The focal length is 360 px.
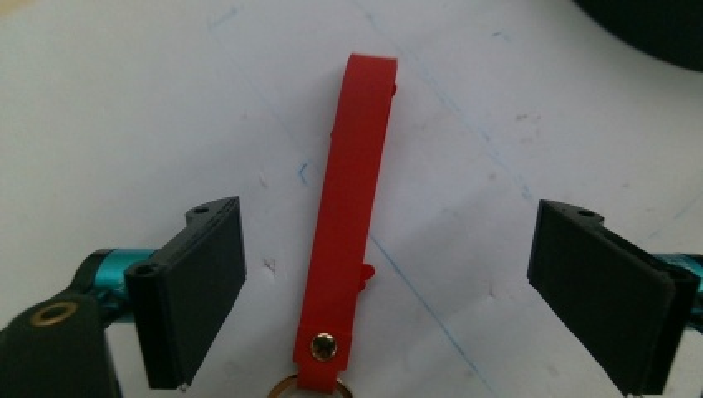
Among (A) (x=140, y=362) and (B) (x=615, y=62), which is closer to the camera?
(A) (x=140, y=362)

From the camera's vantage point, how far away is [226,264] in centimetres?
8.6

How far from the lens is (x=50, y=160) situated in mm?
123

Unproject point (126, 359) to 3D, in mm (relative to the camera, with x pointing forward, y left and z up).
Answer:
(100, 63, -45)

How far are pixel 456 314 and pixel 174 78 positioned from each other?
13.0 cm

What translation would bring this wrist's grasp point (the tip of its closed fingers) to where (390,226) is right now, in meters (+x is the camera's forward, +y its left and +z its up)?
(0.010, -0.004, -0.002)

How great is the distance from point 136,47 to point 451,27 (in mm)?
121

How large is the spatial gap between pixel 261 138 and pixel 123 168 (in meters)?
0.05

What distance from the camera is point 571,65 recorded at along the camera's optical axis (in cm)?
14.0

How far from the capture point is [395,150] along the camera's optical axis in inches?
5.09

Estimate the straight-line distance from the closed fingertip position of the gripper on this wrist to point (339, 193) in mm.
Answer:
17

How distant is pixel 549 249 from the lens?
0.09 metres

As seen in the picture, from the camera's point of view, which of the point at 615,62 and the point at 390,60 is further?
the point at 615,62

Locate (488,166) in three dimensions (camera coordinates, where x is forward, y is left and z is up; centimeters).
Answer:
(13.0, -4.9, 1.2)

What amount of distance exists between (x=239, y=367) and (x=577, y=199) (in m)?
0.13

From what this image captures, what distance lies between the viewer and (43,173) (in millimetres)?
122

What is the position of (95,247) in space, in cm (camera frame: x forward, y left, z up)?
(11.8, 8.5, -1.6)

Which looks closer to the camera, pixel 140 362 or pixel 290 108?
pixel 140 362

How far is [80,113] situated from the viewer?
12.7 cm

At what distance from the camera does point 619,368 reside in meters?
0.07

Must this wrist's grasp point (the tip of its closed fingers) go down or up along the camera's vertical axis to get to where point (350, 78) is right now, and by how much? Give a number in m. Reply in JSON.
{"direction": "up", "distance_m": 0.047}

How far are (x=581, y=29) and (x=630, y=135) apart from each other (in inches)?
1.85

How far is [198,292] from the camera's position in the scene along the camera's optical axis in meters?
0.07

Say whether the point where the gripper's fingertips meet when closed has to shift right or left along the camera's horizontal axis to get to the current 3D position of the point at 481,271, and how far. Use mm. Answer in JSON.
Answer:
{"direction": "right", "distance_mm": 34}

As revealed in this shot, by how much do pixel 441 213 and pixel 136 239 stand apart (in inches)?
4.07
